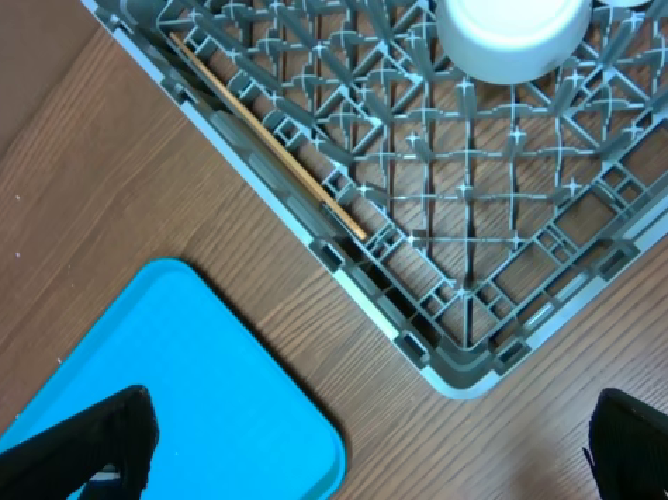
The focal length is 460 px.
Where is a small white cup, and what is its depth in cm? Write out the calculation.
Pixel: (508, 34)
Opposite edges: (440, 39), (581, 39)
Size in the image = 581 - 440 = 141 px
Real size ~ 10.2 cm
Distance from the camera = focal length * real size / size in the image = 460 * 10.2 / 141 = 33.3 cm
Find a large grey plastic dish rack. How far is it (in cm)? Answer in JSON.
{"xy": [464, 354], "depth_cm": 38.9}
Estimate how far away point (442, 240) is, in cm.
41.4
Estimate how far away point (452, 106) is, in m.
0.410
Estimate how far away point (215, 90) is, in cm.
45.7
